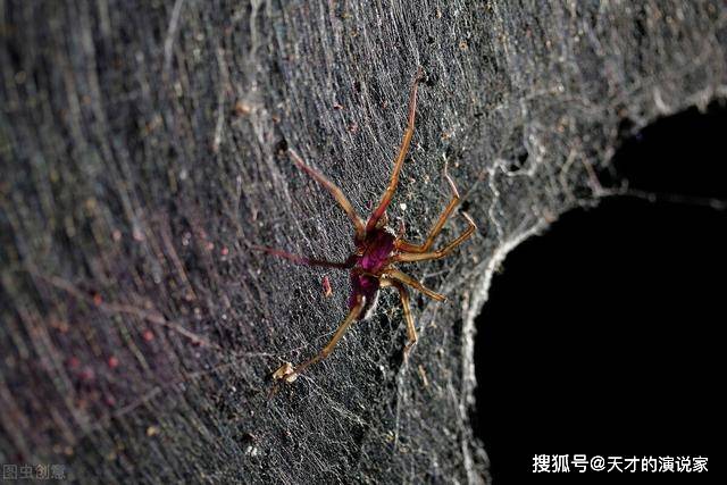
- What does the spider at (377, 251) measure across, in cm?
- Roughly 2.3 cm.
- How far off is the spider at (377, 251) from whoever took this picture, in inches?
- Roughly 4.3 in.
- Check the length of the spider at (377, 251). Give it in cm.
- Roughly 4.0 cm.
